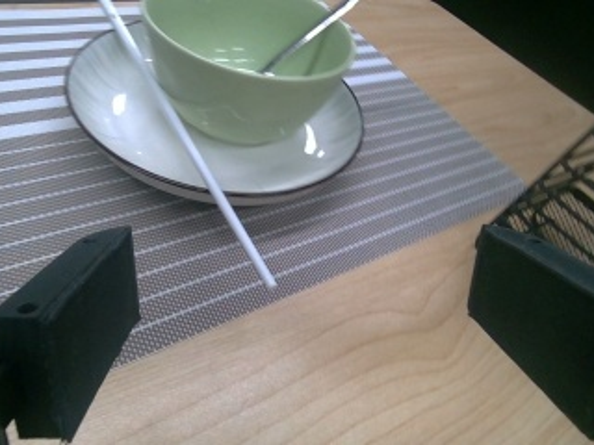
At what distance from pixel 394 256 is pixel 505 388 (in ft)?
0.276

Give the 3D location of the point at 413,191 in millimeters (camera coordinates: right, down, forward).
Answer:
(78, -21, 282)

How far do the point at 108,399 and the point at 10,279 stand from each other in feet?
0.237

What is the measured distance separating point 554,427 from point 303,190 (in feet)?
0.538

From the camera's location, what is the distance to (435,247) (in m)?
0.255

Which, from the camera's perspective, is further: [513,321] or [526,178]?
[526,178]

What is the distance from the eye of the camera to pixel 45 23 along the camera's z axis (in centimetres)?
29.2

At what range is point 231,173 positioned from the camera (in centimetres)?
23.6

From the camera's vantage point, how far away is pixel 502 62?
18.23 inches

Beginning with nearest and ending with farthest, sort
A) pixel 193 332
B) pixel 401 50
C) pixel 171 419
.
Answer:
pixel 171 419 < pixel 193 332 < pixel 401 50

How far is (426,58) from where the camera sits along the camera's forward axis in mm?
421

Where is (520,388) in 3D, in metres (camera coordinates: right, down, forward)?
(0.110, 0.082, 0.209)

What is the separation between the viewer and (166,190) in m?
0.194

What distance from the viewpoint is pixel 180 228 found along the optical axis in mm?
211

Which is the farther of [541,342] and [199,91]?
[199,91]

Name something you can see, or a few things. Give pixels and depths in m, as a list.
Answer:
- white stick [186,139]: 0.199 m

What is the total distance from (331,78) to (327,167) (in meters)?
0.055

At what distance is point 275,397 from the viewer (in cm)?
17.2
